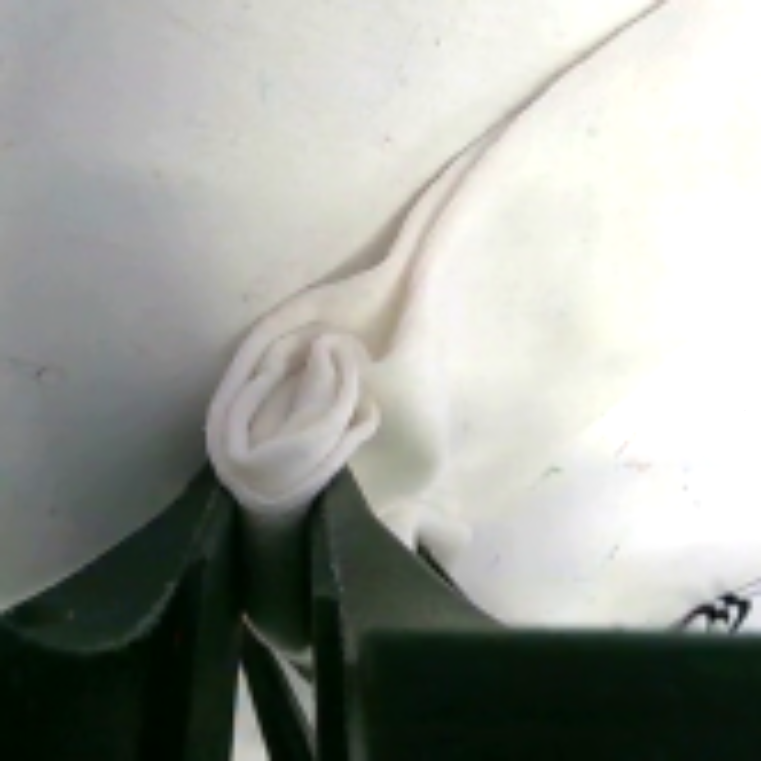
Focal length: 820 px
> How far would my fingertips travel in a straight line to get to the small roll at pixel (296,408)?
about 0.5 inches
